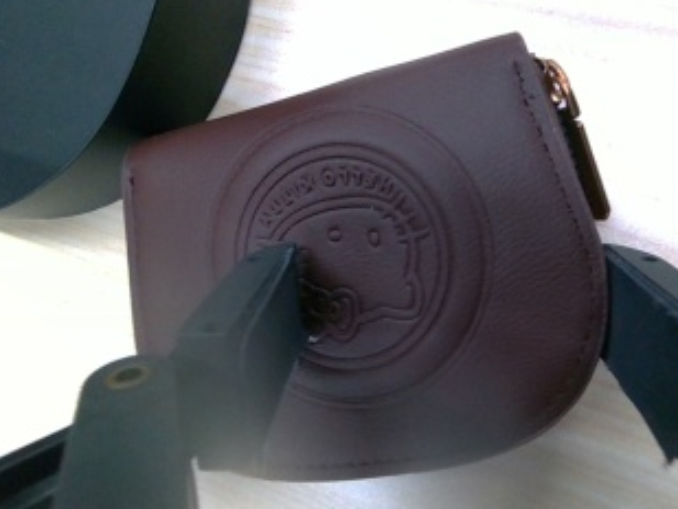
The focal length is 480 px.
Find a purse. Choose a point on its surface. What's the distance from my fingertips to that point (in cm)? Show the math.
Where the fingertips would meet: at (440, 273), depth ≈ 11.2 cm
Purse: at (415, 170), depth ≈ 9.5 cm
Ahead = object depth - fingertip depth = 9.5 - 11.2 = -1.7 cm
Right of the fingertips ≈ -0.6 cm
Down from the fingertips ≈ -2.2 cm
Total distance = √(ahead² + right² + down²) = √((-1.7)² + (-0.6)² + (-2.2)²) = 2.8 cm
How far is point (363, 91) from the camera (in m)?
0.099
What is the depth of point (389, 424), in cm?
10.0
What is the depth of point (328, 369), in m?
0.102
